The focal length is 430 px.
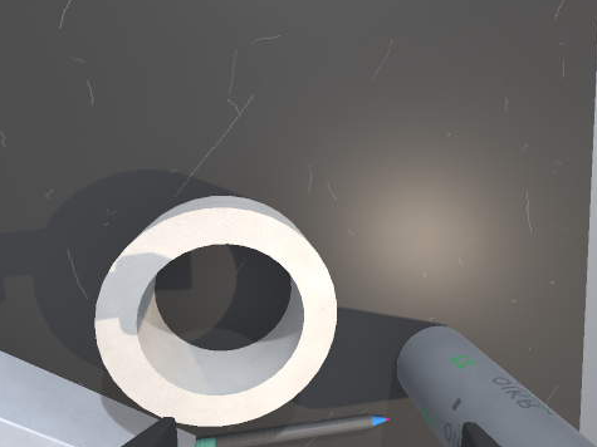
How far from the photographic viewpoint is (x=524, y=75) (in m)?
0.26

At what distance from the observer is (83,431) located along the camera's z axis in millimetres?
222

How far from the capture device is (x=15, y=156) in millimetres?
228

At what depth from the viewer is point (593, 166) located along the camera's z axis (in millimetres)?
1121

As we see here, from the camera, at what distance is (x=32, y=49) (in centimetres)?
22.1

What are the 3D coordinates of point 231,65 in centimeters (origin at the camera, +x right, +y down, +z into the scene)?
(-3.3, -8.3, 23.4)

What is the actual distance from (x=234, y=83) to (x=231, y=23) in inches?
1.17

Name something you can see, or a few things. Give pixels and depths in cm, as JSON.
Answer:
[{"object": "can", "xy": [515, 423], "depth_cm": 17.6}, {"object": "pen", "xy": [285, 433], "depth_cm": 26.8}]

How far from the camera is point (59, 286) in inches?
9.51

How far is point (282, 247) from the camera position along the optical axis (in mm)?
205

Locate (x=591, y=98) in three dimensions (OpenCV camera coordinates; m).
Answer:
(0.195, -0.083, 0.267)

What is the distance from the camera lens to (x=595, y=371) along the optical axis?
1.25 meters
